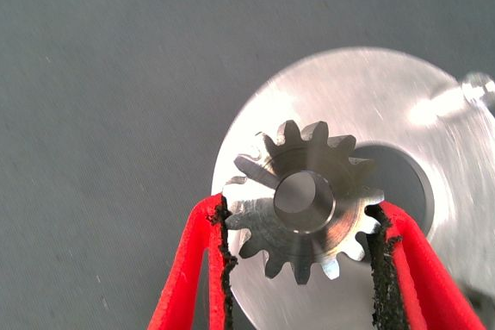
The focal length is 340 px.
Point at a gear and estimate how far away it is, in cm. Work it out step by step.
Position in the image: (309, 235)
Opposite edges: (277, 142), (336, 276)
Size in pixels = √((336 - 277)² + (276 - 142)²) = 146 px
Actual size ≈ 3.7 cm
Depth = focal length × actual size / size in pixels = 340 × 3.7 / 146 = 8.6 cm
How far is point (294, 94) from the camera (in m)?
0.137
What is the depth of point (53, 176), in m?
0.129
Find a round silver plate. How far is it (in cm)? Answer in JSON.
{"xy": [373, 95], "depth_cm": 13.9}
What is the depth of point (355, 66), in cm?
14.1
